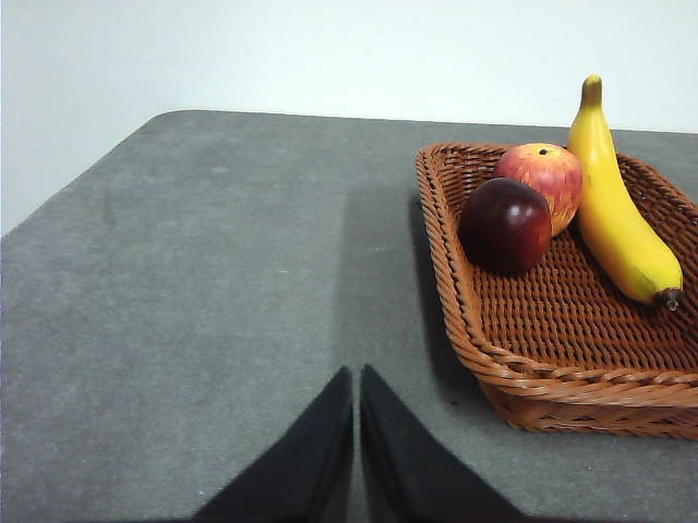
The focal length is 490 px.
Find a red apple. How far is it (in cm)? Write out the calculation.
Pixel: (542, 175)
Edge pixels: (517, 146), (576, 209)
Apparent span = √((576 − 517)² + (209 − 146)²) = 86 px
Physical span ≈ 6.6 cm
Distance from the camera = focal length × physical span / apparent span = 490 × 6.6 / 86 = 37.6 cm
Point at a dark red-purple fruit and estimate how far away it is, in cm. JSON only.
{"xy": [504, 226], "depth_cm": 32.8}
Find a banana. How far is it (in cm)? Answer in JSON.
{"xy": [616, 213], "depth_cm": 36.0}
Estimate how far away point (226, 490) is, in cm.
7.3
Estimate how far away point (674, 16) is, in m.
0.623
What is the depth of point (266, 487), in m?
0.073
